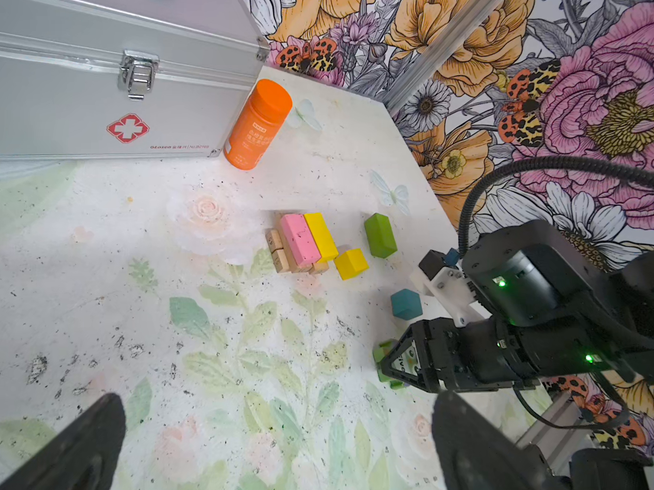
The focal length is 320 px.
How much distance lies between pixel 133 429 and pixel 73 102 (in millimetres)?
263

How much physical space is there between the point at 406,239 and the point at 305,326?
0.988ft

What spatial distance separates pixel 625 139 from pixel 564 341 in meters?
0.517

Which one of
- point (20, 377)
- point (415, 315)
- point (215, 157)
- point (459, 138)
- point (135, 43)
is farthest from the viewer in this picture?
point (459, 138)

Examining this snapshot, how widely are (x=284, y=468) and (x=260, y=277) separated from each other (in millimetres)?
180

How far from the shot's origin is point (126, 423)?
0.238 meters

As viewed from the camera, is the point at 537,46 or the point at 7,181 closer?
the point at 7,181

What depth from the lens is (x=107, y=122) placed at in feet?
0.917

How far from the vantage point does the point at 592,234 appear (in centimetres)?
66.0

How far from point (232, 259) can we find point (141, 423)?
0.174 meters

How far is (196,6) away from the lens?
0.894ft

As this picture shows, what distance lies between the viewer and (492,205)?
77.3 cm

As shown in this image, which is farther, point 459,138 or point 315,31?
point 459,138

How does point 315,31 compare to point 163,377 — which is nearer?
point 163,377

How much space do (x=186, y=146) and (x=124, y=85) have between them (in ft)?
0.367

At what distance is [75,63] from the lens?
220 millimetres

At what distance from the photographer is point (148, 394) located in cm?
25.5

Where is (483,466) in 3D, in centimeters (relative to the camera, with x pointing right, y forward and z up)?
(3.6, 8.3, -4.8)

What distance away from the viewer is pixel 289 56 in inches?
26.14

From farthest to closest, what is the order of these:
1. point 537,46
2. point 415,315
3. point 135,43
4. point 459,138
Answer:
point 459,138
point 537,46
point 415,315
point 135,43

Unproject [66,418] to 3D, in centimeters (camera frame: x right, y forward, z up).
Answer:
(-19.4, 21.6, -12.1)

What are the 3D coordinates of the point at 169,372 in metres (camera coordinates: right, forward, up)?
(-0.143, 0.272, -0.107)

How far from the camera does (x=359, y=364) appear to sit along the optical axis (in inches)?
16.25
